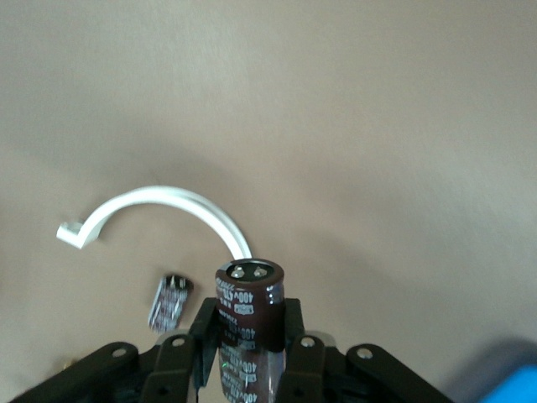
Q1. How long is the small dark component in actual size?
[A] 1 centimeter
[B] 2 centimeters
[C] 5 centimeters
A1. C

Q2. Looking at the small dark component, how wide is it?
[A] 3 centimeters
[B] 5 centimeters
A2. A

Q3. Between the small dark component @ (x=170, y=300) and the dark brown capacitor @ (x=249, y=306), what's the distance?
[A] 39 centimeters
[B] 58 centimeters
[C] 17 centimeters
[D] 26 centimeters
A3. C

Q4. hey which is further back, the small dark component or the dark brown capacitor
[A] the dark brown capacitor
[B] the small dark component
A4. B

